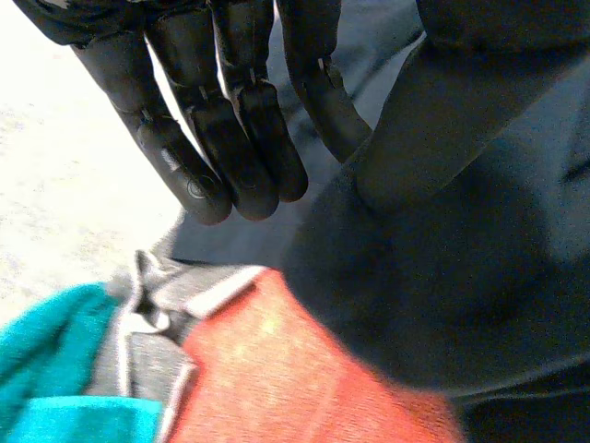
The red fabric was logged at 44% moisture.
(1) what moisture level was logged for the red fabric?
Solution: It was logged at 44% moisture.
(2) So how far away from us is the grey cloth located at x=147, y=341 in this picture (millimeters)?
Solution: 272 millimeters.
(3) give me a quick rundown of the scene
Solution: A black robotic hand is over a large piece of dark fabric. Red, grey and teal fabrics are bunched up next to it, and the surface behind them is pale.
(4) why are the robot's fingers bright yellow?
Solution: They're not yellow, the fingers are black.
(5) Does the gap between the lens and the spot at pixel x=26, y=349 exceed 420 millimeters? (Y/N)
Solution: N.
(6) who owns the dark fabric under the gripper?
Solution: Can't tell who owns it from a photo.
